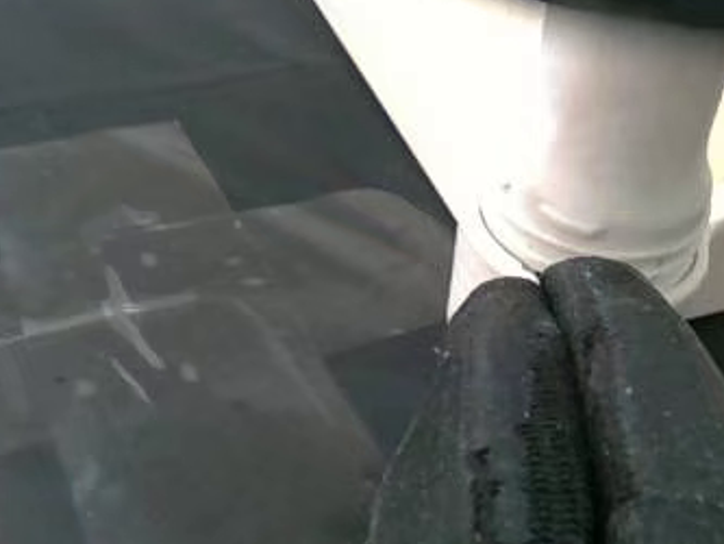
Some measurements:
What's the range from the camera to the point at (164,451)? 17.6 cm.
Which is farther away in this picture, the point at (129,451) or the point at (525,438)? The point at (129,451).
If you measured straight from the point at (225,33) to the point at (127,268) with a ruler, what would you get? 12.4 cm.
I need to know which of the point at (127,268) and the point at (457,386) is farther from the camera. The point at (127,268).
